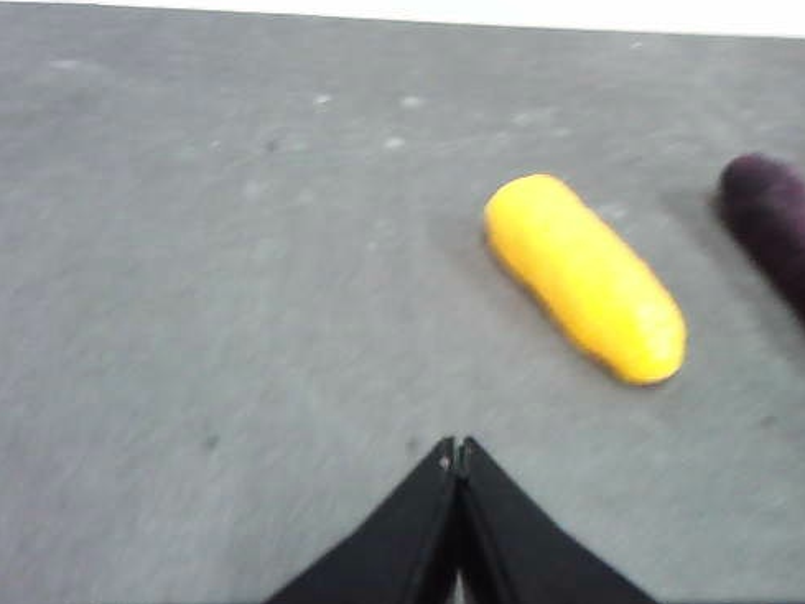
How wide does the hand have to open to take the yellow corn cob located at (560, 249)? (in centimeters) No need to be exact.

5

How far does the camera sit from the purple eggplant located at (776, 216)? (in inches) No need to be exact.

15

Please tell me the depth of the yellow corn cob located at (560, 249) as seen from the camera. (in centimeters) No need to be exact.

34

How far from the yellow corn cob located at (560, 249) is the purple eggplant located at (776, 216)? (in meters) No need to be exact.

0.13

